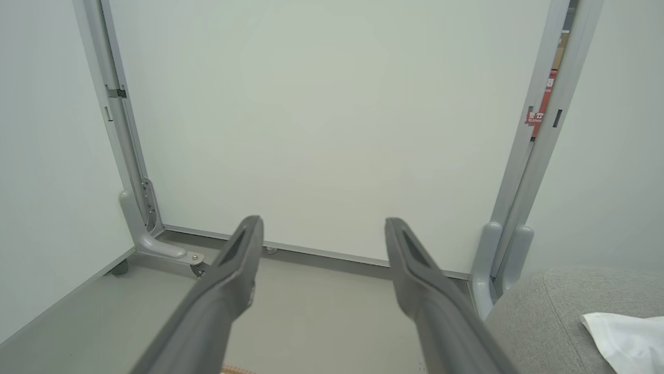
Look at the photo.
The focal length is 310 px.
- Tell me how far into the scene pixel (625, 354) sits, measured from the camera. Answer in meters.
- about 0.271 m
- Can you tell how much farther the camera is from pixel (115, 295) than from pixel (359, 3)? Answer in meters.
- about 0.153 m
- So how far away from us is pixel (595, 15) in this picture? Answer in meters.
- about 0.549 m
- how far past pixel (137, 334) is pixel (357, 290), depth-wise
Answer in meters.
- about 0.162 m
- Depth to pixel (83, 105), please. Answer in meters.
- about 0.640 m
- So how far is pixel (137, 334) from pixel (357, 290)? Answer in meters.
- about 0.549 m
